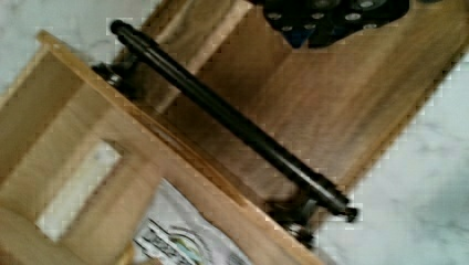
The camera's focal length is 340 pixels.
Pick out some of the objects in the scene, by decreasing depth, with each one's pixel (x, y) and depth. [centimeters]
- wooden drawer: [58, 108], 40.2 cm
- wooden cabinet: [336, 107], 38.5 cm
- white rectangular block: [61, 212], 36.5 cm

